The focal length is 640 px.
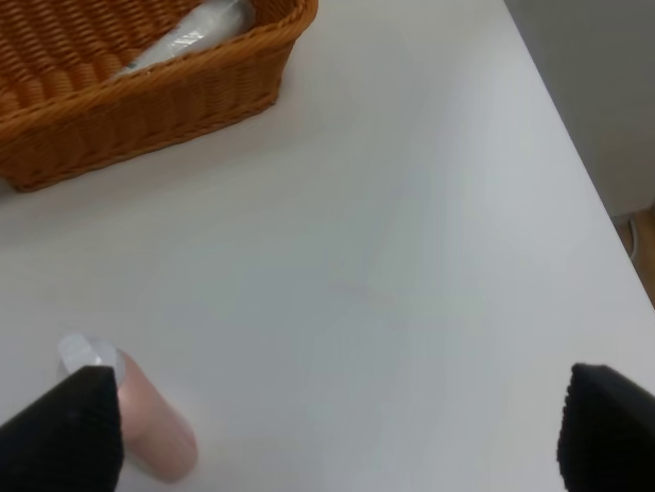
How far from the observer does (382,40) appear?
56.1cm

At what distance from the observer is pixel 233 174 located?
19.26 inches

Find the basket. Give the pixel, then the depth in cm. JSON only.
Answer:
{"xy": [150, 112], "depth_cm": 45.4}

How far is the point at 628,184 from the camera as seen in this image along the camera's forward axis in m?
1.025

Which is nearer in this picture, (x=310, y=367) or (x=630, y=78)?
(x=310, y=367)

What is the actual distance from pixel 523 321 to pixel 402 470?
12.0 cm

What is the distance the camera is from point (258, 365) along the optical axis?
1.303ft

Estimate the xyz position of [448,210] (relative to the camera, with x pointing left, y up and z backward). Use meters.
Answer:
(-0.085, 0.025, -0.452)

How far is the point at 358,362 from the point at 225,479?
0.102 metres

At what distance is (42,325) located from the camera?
1.403 feet

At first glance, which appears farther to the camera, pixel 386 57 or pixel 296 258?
pixel 386 57

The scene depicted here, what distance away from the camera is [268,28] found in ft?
1.401

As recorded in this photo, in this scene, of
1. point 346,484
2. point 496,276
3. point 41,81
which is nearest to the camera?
point 346,484

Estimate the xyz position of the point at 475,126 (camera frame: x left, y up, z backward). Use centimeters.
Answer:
(-11.3, 9.1, -49.5)

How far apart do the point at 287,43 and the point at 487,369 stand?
0.814 feet

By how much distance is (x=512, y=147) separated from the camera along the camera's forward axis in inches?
18.88

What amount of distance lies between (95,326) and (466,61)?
0.358 m

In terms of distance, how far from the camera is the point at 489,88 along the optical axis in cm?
51.6
